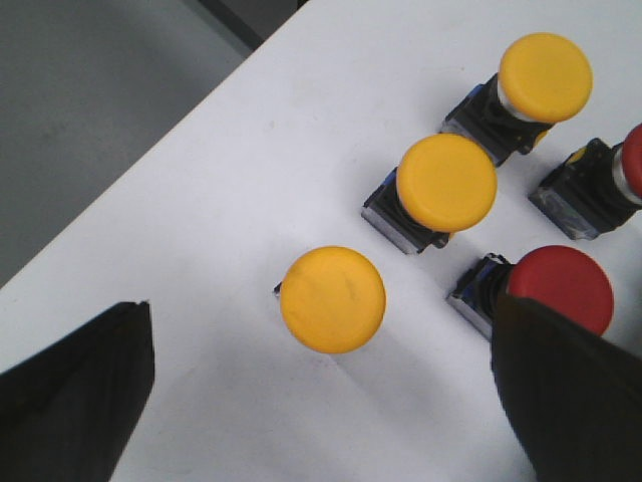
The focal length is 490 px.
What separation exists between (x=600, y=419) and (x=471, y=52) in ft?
0.802

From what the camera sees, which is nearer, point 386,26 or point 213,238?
point 213,238

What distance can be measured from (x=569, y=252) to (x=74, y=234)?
22.1 centimetres

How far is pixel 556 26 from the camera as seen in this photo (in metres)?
0.287

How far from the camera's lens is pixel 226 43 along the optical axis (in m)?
1.071

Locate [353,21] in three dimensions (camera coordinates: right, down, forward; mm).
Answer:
(18, -110, 276)

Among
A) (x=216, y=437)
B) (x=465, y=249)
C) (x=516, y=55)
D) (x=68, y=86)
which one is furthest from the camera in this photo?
(x=68, y=86)

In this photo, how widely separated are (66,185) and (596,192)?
3.240ft

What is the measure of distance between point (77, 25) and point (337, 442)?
3.599 ft

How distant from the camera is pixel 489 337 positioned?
24.0 cm

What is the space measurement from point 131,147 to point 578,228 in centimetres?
93.3

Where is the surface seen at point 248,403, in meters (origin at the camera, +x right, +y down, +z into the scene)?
(-0.035, 0.088, 0.235)

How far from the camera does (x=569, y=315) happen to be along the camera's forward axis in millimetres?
178

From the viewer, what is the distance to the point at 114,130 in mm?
1015

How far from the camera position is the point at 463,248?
257mm

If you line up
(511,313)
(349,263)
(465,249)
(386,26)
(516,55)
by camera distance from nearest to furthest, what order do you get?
1. (511,313)
2. (349,263)
3. (516,55)
4. (465,249)
5. (386,26)

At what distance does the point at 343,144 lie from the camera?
0.862ft

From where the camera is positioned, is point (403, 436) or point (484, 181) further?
point (403, 436)

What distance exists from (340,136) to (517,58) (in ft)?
0.317

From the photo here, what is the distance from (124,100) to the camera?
1.029 m

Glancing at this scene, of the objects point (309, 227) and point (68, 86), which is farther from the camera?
point (68, 86)

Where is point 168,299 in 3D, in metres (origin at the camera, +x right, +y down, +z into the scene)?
(-0.075, 0.040, 0.241)

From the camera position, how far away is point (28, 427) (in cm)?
6.1
